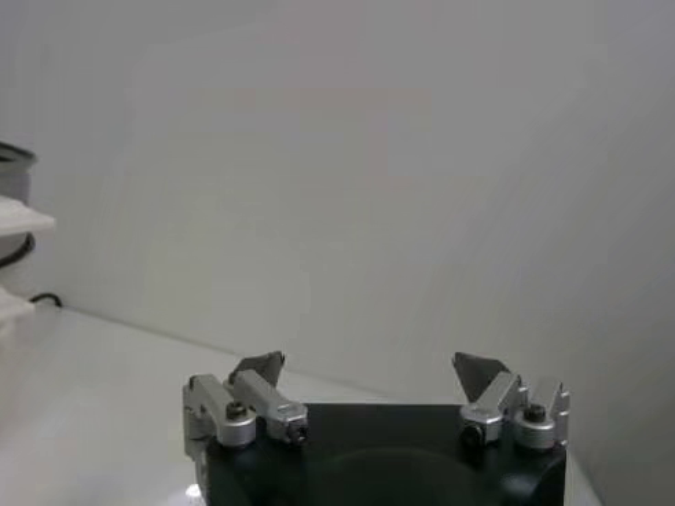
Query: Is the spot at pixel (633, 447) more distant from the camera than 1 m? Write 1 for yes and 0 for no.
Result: 0
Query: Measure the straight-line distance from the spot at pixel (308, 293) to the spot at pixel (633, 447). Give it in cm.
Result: 41.8 cm
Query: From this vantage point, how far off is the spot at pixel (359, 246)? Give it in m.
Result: 0.524 m
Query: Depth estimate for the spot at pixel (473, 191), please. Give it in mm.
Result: 487 mm
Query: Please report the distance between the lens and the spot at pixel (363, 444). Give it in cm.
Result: 14.1 cm
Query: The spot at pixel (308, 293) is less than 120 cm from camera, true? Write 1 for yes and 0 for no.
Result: 1
